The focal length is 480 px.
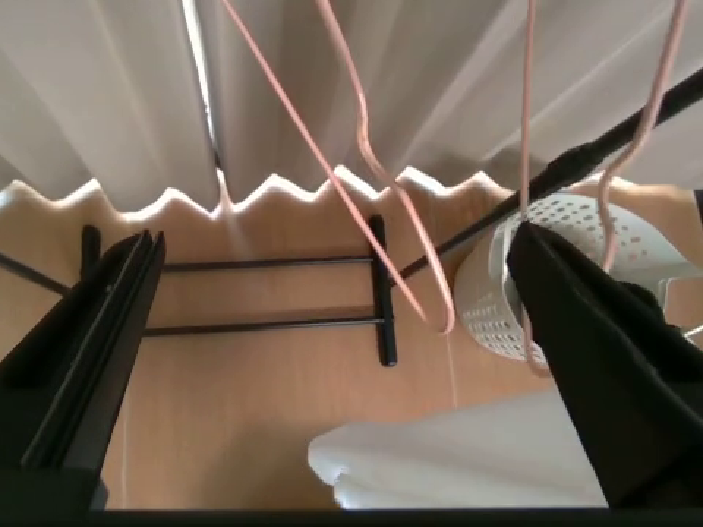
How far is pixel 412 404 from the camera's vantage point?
124.1 cm

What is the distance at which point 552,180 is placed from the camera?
54.1 centimetres

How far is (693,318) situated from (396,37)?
1.239m

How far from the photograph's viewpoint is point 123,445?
1085 millimetres

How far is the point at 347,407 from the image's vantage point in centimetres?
120.8

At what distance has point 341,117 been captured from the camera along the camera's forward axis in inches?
37.41

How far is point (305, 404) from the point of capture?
1.190 m

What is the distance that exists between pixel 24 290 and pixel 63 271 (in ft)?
0.350

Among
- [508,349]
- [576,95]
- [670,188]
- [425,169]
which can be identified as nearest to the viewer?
[576,95]

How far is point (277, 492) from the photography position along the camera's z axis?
44.56 inches

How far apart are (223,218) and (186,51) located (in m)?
0.648

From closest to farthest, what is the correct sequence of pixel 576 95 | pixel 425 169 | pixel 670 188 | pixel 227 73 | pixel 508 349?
pixel 227 73 → pixel 576 95 → pixel 508 349 → pixel 425 169 → pixel 670 188

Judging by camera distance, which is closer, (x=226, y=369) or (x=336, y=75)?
(x=336, y=75)

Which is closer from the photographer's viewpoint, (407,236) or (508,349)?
(508,349)

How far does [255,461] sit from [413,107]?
87.9 centimetres

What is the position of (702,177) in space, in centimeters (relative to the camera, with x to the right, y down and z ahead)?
(98.0, -24.1, 144.4)

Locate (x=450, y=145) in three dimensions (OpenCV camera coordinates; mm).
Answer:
(233, -283, 1175)

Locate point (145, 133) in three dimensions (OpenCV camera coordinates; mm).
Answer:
(-399, -252, 890)

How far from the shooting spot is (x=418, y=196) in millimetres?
1374

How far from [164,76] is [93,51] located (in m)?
0.102

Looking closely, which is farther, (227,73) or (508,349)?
(508,349)

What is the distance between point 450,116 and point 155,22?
68.2 centimetres

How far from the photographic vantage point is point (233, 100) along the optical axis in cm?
76.9
